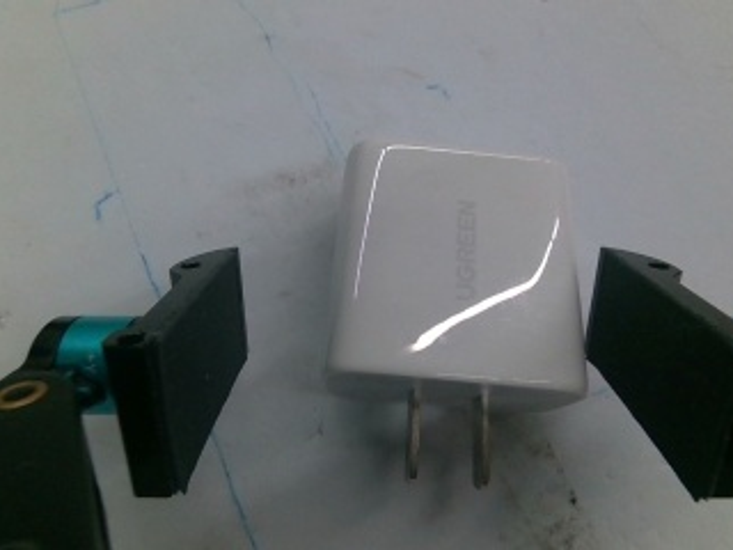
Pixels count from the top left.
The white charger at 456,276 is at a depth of 3.5 in.
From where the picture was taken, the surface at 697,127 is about 5.7 in away.
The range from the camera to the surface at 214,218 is 4.8 in.
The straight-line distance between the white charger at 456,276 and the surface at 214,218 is 2.5 in.
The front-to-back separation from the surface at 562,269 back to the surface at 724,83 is 2.4 in.
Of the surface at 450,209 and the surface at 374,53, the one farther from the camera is the surface at 374,53.
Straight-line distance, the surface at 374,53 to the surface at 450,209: 3.0 in.
